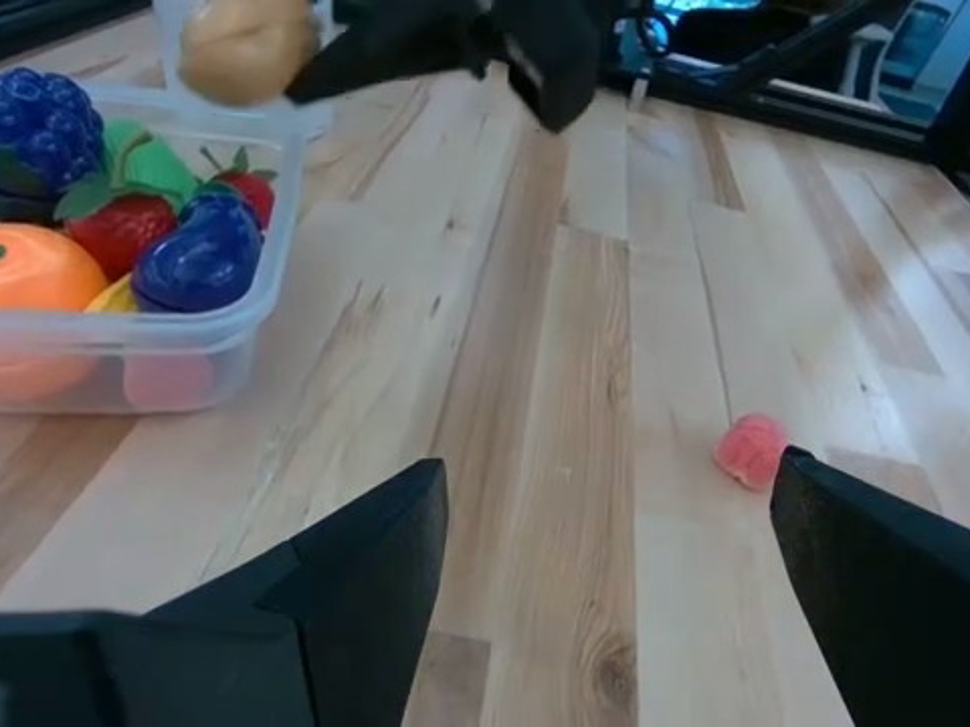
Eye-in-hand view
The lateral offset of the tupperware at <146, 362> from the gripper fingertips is 135 mm left.
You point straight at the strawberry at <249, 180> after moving 131 mm left and 37 mm up.
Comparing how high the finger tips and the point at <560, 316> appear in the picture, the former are lower.
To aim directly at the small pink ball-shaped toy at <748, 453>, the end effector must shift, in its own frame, down.
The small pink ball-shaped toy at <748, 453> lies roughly 161 mm from the fingertips.
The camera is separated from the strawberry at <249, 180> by 265 mm.
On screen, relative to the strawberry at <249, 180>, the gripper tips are lower.
